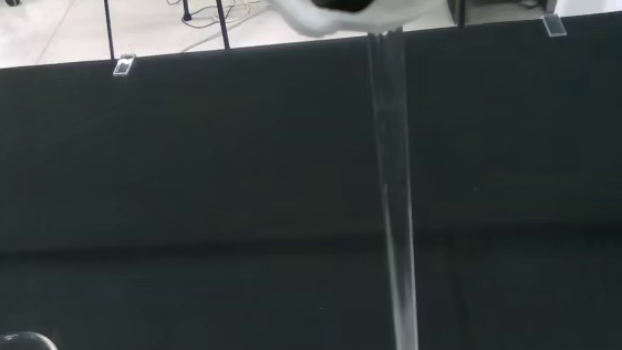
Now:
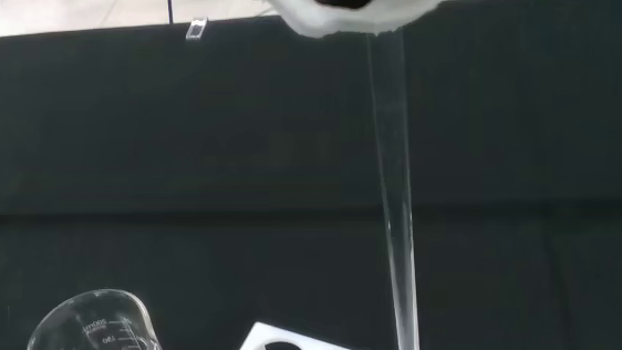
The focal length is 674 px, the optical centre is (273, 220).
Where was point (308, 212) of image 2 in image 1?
[229, 245]
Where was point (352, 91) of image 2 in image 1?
[273, 126]
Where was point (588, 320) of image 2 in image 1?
[485, 341]
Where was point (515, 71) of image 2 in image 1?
[424, 105]
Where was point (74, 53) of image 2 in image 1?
[2, 92]
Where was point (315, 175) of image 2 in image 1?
[237, 209]
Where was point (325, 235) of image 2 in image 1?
[245, 267]
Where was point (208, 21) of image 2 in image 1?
[136, 58]
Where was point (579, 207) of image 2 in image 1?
[479, 233]
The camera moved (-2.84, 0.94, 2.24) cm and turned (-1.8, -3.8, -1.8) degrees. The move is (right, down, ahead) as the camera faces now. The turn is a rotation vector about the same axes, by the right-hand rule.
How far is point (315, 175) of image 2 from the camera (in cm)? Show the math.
Same point in image 1: (237, 209)
Lens distortion: small
With the camera's turn undone = (237, 209) rotated by (1.8, 3.8, 1.8) degrees = (282, 187)
Shift in x = 282 - 315 = -33 px
Pixels from centre = 282 - 273 = 9 px
Depth = (focal length * move right - pixels from centre * move ahead) / shift = (674 * (-2.84) - 9 * 2.24) / (-33) = (-1914.16 - 20.16) / (-33) = -1934.32 / (-33) = 58.6 cm
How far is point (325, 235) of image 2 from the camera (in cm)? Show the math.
Same point in image 1: (245, 267)
Lens distortion: small
With the camera's turn undone = (245, 267) rotated by (1.8, 3.8, 1.8) degrees = (289, 246)
Shift in x = 289 - 325 = -36 px
Pixels from centre = 289 - 273 = 16 px
Depth = (focal length * move right - pixels from centre * move ahead) / shift = (674 * (-2.84) - 16 * 2.24) / (-36) = (-1914.16 - 35.84) / (-36) = -1950 / (-36) = 54.2 cm
